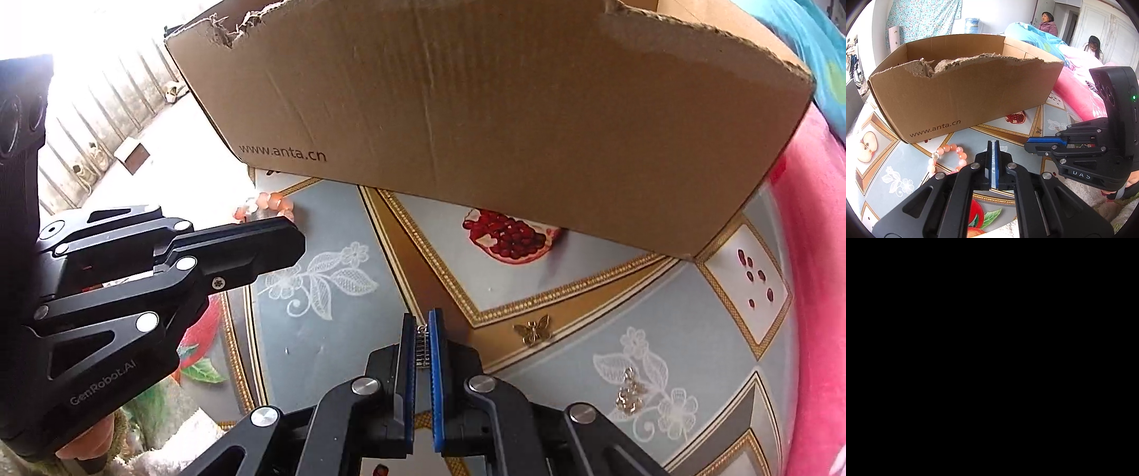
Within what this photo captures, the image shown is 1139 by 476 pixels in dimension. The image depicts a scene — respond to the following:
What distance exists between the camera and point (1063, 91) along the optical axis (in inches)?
12.83

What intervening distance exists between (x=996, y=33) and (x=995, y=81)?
2.295 metres

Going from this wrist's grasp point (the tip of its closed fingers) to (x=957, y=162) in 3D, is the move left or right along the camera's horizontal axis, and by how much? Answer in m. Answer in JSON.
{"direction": "left", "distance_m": 0.046}

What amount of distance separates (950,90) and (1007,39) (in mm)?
288

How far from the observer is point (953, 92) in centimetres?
11.2

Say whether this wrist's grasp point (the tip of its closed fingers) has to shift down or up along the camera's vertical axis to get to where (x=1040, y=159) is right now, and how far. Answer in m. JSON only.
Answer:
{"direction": "down", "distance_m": 0.030}

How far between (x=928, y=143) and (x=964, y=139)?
5.5cm

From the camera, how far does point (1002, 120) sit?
194 mm

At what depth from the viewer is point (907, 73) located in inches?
2.76

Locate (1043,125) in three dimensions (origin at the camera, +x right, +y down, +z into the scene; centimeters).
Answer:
(9.5, 1.7, 20.0)

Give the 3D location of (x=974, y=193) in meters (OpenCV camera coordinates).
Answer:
(-0.022, 0.089, 0.106)

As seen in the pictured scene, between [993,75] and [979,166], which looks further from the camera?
[993,75]

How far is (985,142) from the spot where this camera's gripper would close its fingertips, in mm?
30

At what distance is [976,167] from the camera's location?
0.249ft

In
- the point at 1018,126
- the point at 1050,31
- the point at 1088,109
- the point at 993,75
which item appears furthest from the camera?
the point at 1050,31

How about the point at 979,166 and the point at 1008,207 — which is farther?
the point at 1008,207

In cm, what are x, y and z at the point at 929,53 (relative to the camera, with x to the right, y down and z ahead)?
(-16.4, -16.3, 22.3)

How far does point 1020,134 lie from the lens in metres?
0.178

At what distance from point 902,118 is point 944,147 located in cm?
6.6

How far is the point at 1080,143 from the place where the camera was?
115mm

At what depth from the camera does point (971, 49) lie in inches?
10.83

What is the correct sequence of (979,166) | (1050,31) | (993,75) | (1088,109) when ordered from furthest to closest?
(1050,31), (1088,109), (993,75), (979,166)

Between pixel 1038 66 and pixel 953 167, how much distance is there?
7.12 inches

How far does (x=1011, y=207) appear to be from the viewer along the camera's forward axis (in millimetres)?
98

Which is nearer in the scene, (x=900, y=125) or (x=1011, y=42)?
(x=900, y=125)

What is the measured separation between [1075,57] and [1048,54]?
1.517 ft

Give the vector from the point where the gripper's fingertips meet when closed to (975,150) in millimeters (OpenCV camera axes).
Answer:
(-24, 11, 16)
